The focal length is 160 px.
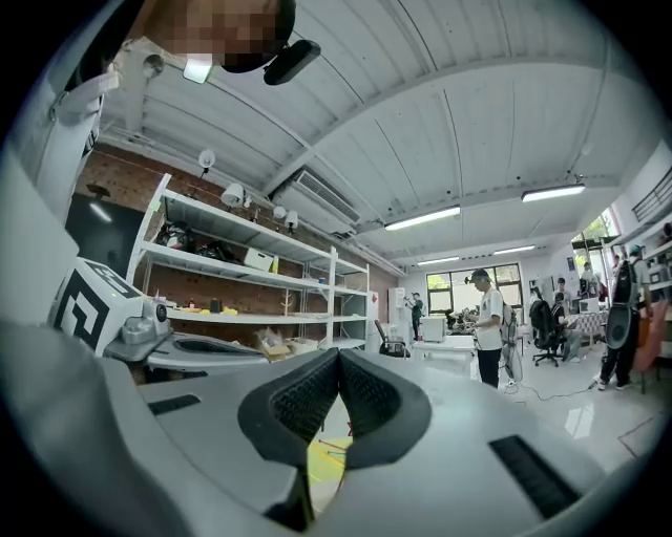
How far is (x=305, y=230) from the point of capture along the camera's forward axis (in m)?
2.918

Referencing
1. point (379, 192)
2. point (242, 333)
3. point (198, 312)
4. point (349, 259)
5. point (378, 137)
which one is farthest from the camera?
point (349, 259)

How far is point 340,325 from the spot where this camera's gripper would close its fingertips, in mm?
3403

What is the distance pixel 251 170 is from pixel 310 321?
2.386 metres

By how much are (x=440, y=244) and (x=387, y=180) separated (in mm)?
3044

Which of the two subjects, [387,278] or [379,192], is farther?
[387,278]

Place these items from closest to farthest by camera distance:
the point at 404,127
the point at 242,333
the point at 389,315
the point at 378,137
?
the point at 404,127
the point at 378,137
the point at 242,333
the point at 389,315

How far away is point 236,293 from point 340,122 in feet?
7.677

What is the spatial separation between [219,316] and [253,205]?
5.732 ft

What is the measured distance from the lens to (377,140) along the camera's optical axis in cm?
157.3

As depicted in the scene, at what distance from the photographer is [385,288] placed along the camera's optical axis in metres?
5.646

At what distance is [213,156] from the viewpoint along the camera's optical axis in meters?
1.072

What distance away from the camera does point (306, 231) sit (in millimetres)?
2929

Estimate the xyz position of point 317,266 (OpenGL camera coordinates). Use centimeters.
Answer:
(-41.8, 4.6, -297.4)

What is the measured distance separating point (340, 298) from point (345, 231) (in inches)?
56.33

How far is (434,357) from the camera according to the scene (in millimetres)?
1797

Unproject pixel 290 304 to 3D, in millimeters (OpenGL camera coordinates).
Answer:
(-804, -576, -2487)

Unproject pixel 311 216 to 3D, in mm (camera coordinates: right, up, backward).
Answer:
(-490, 911, -2637)

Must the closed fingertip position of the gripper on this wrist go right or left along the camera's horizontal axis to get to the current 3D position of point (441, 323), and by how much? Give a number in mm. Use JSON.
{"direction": "right", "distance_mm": 1165}

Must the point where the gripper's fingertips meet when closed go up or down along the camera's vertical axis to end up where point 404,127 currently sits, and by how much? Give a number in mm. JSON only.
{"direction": "up", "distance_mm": 1658}

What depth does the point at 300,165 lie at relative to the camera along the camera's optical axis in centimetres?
171.9

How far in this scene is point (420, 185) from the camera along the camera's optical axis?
87.39 inches

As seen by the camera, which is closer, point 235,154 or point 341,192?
point 235,154

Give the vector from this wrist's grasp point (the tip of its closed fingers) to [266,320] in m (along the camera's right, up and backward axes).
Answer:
(-0.730, -0.460, -1.363)

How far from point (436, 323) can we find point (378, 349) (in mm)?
2080

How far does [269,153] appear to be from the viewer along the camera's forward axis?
1769 millimetres
